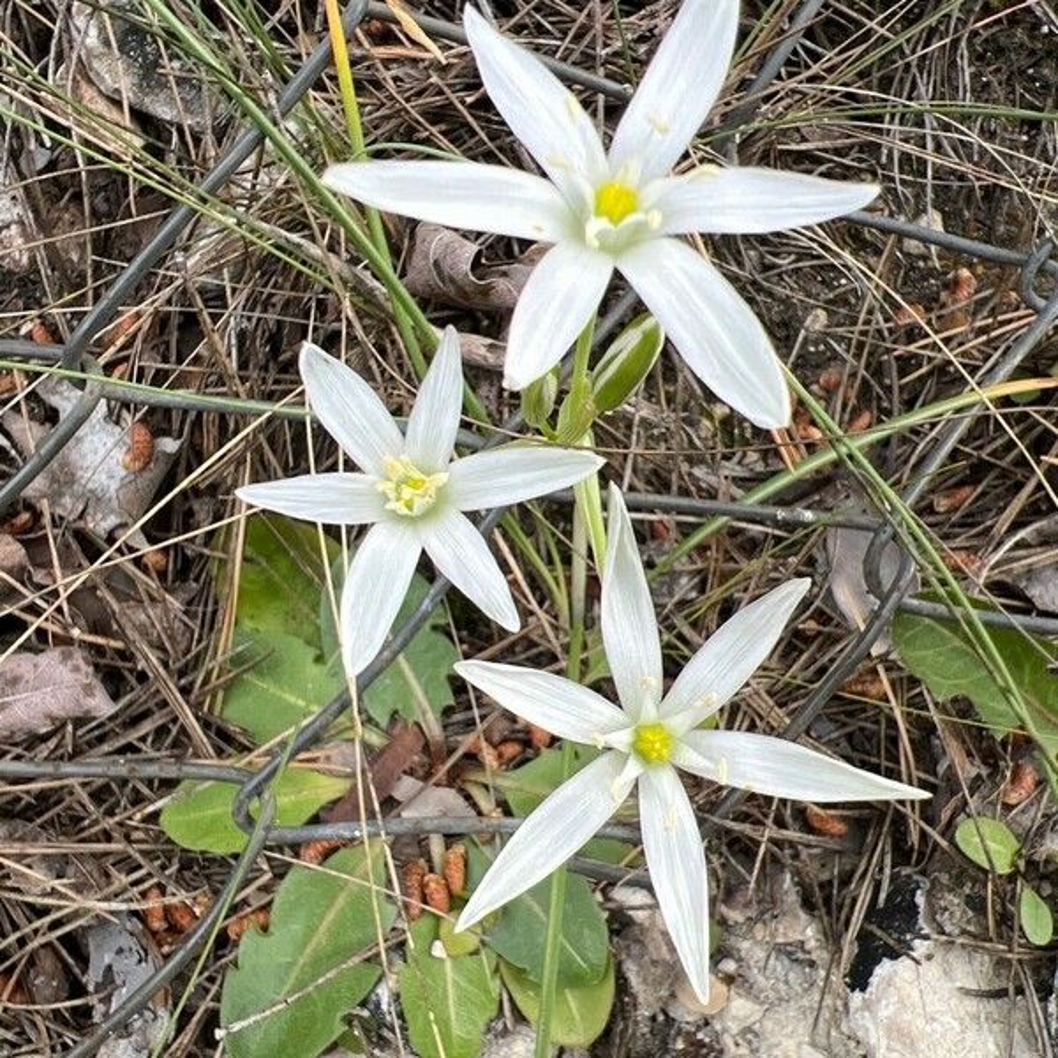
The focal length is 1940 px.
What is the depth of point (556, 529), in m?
0.263
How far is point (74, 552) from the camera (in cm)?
27.0
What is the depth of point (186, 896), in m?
0.259
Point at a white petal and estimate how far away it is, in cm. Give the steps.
Location: (782, 769)
Endpoints: (678, 748), (928, 796)
Size in pixels = √((928 − 678)² + (796 − 748)²) = 255 px
Physical size ≈ 2.8 cm
Distance from the camera = focal length × physical size / size in pixels = 1940 × 2.8 / 255 = 21.3 cm
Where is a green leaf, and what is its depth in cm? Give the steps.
Location: (217, 799)
Endpoints: (163, 827), (350, 783)
Size in pixels = √((350 − 163)² + (827 − 783)²) = 192 px
Physical size ≈ 2.5 cm
Distance from the camera = focal length × physical size / size in pixels = 1940 × 2.5 / 192 = 25.3 cm
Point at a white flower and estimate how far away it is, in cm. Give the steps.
Location: (656, 748)
Endpoints: (462, 928), (790, 582)
Size in pixels = √((790 − 462)² + (928 − 582)²) = 477 px
Physical size ≈ 5.2 cm
Distance from the camera = focal length × physical size / size in pixels = 1940 × 5.2 / 477 = 21.1 cm
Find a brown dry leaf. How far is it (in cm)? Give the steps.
Location: (462, 272)
Endpoints: (411, 256), (521, 291)
Size in pixels = √((521 − 411)² + (291 − 256)²) = 115 px
Physical size ≈ 1.6 cm
Distance from the camera = focal length × physical size / size in pixels = 1940 × 1.6 / 115 = 27.0 cm
